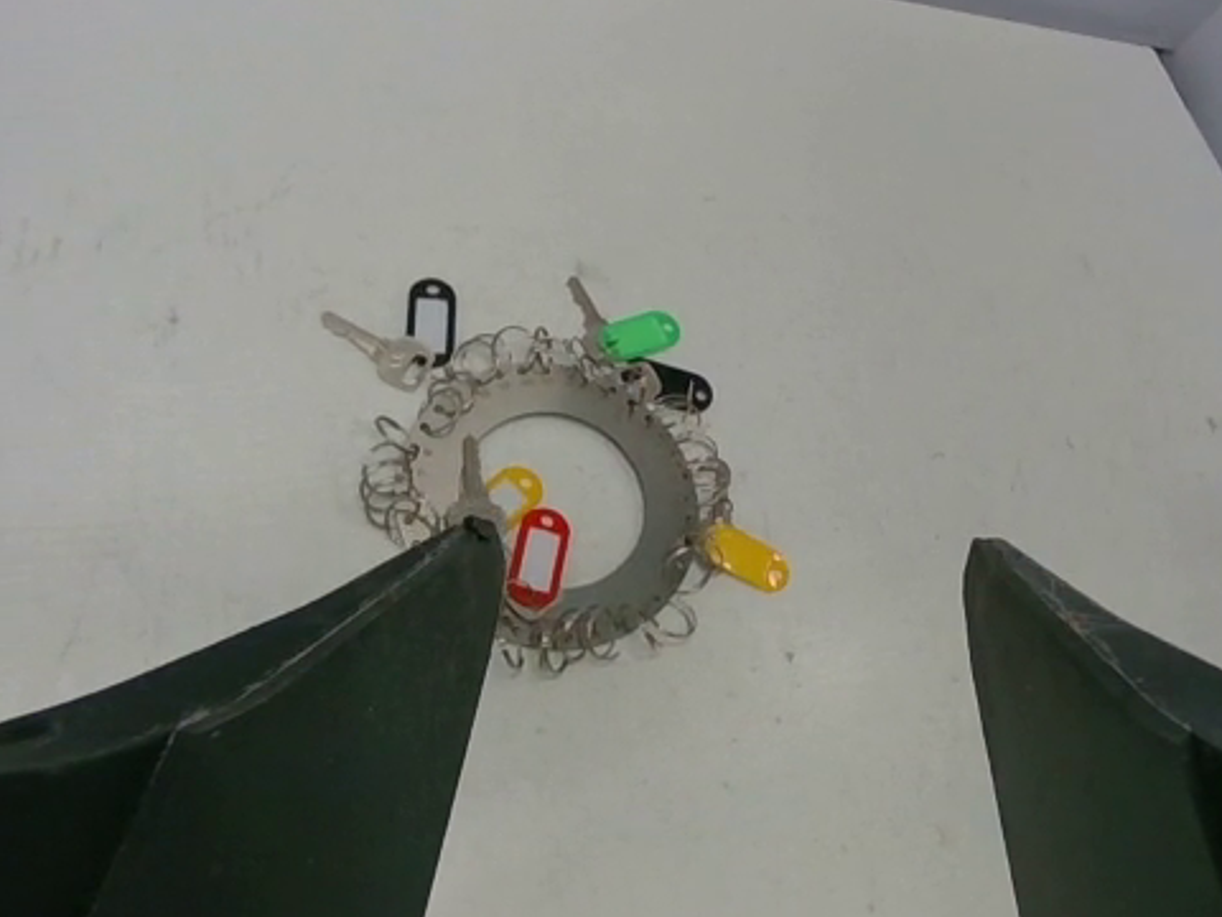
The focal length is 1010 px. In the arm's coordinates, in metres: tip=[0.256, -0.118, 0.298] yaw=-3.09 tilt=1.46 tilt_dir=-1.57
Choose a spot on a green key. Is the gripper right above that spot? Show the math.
Green key: pixel (650, 332)
Going straight down, the gripper lands at: (416, 851)
Offset right in the picture ≈ 0.068 m
Offset up in the picture ≈ 0.258 m
Picture right, in the arm's axes = (cos(yaw), sin(yaw)) = (cos(-3.09), sin(-3.09)) = (-0.999, -0.052)
Picture up, in the arm's axes = (-sin(yaw), cos(yaw)) = (0.052, -0.999)
Move = offset right × picture right + offset up × picture up = 0.068 × (-0.999, -0.052) + 0.258 × (0.052, -0.999) = (-0.055, -0.261) m
Target = tip + move = (0.256, -0.118) + (-0.055, -0.261) = (0.201, -0.379) m
Distance to move = √((-0.055)² + (-0.261)²) = 0.267 m
Lined up (within 0.02 m)? 0.267 ≥ 0.02, so no
